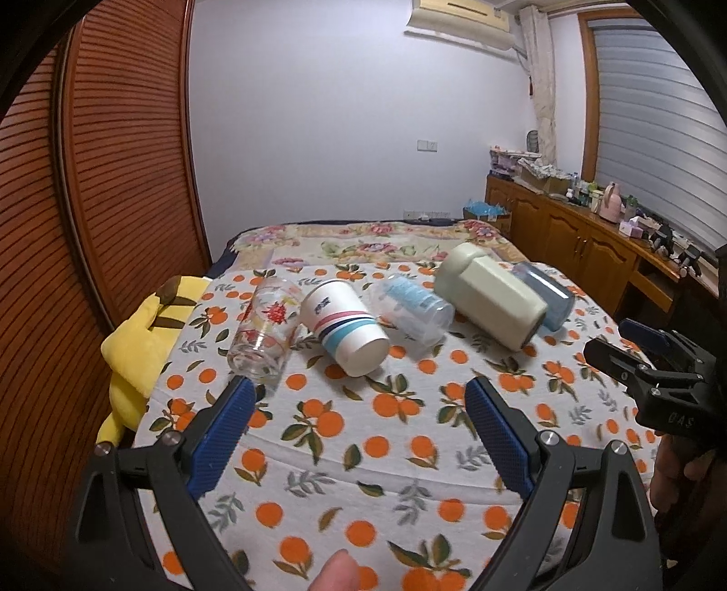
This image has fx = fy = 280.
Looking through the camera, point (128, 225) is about 0.582 m away.
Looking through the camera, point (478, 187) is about 2.177 m away.
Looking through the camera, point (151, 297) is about 0.468 m away.
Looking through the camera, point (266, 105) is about 1.588 m away.
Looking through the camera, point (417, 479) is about 0.181 m away.
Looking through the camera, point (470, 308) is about 0.314 m away.
